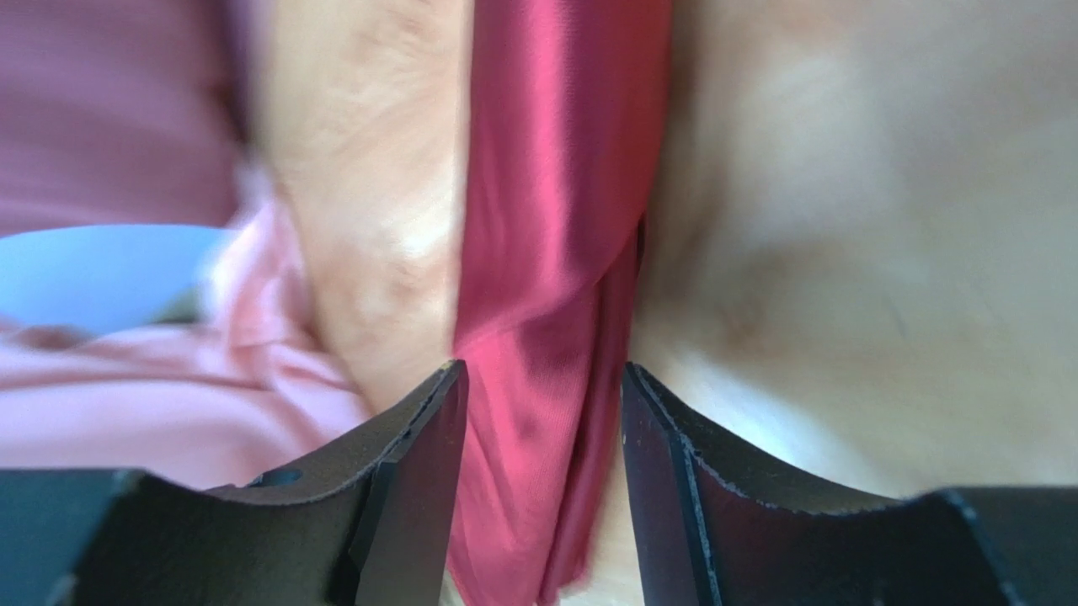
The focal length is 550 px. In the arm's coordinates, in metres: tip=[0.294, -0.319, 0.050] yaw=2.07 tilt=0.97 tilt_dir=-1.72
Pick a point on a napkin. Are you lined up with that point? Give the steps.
Napkin: pixel (557, 190)
Where the gripper would land, going straight down: (599, 357)
Error right in the image ≈ -0.004 m
Error up in the image ≈ 0.050 m
Image right, in the arm's axes = (cos(yaw), sin(yaw)) = (cos(2.07), sin(2.07)) = (-0.479, 0.878)
Image up, in the arm's axes = (-sin(yaw), cos(yaw)) = (-0.878, -0.479)
Move = error right × image right + error up × image up = -0.004 × (-0.479, 0.878) + 0.050 × (-0.878, -0.479) = (-0.042, -0.027) m
New position = tip + move = (0.294, -0.319) + (-0.042, -0.027) = (0.252, -0.346) m
Length of the move = √((-0.042)² + (-0.027)²) = 0.050 m
Lined up (within 0.02 m)? 0.050 ≥ 0.02, so no
